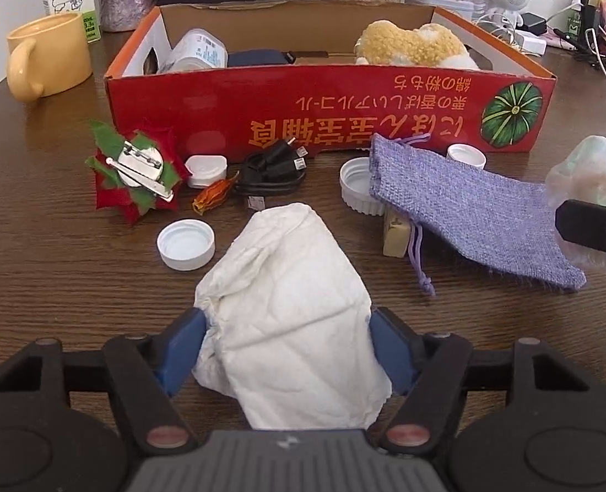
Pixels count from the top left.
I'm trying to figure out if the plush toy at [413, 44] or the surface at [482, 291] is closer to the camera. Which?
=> surface at [482, 291]
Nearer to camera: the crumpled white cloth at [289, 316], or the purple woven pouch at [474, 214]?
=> crumpled white cloth
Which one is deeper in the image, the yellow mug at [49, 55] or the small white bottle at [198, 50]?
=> yellow mug
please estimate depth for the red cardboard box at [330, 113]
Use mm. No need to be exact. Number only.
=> 252
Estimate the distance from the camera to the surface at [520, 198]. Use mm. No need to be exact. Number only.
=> 252
